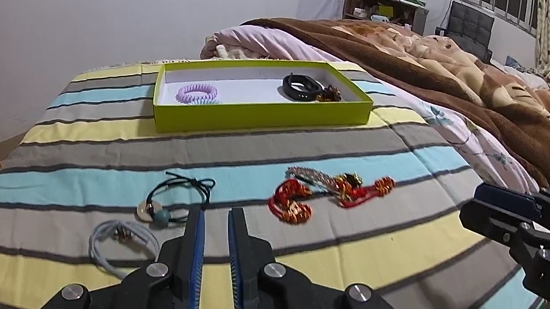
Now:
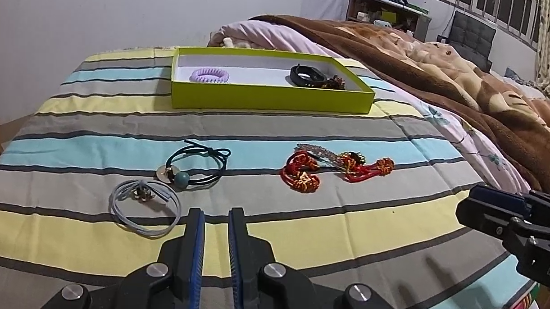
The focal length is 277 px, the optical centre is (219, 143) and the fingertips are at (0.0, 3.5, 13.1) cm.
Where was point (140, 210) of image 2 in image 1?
[120, 252]
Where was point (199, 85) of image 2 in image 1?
[184, 107]
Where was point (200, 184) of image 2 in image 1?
[181, 222]
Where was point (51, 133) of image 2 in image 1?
[34, 166]
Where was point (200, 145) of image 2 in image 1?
[182, 176]
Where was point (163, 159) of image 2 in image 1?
[144, 193]
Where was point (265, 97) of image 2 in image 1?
[255, 114]
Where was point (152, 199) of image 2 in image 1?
[132, 240]
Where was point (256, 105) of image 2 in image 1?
[245, 124]
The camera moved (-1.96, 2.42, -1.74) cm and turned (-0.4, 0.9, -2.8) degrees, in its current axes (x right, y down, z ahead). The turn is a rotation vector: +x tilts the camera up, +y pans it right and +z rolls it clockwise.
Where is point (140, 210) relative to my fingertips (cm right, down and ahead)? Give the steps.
In image 1: (120, 252)
Lens distortion: too large to triangulate
Estimated depth ≈ 20.1 cm
Right of the camera ≈ -6.0 cm
Down from the camera ≈ 5.1 cm
From the fingertips = (right, down, depth) - fingertips = (-6.0, 5.1, 20.1) - (0.0, 3.5, 13.1) = (-6.0, 1.6, 7.0) cm
Between the fingers? no
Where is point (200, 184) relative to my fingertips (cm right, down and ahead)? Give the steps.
In image 1: (181, 222)
Lens distortion: small
With the camera's turn undone = (181, 222) rotated by (0.4, -0.9, 2.8) degrees = (173, 218)
Disparity in y = 218 - 184 = 34 px
Pixels from centre = 218 - 143 = 75 px
Depth = (focal length × move down - pixels from centre × move ahead) / disparity = (277 × 2.42 - 75 × (-1.74)) / 34 = (670.34 - (-130.5)) / 34 = 800.84 / 34 = 23.6 cm
Right of the camera = (x - centre x) × depth / focal length = (200 - 219) × 23.6 / 277 = -1.6 cm
Down from the camera = (y - centre y) × depth / focal length = (184 - 143) × 23.6 / 277 = 3.5 cm
From the fingertips = (right, down, depth) - fingertips = (-1.6, 3.5, 23.6) - (0.0, 3.5, 13.1) = (-1.6, 0.0, 10.5) cm
Between the fingers? no
